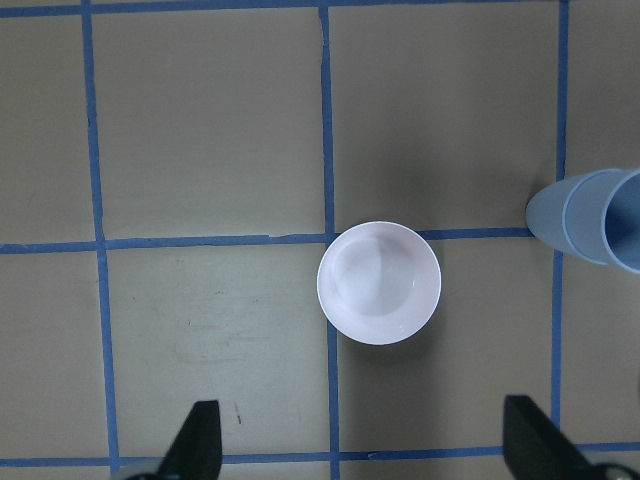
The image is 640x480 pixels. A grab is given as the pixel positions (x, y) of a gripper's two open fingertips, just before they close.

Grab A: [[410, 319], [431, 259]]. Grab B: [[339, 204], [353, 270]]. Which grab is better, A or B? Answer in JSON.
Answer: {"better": "B", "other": "too_narrow"}

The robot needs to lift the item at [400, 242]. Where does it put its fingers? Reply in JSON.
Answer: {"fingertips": [[384, 277], [452, 273]]}

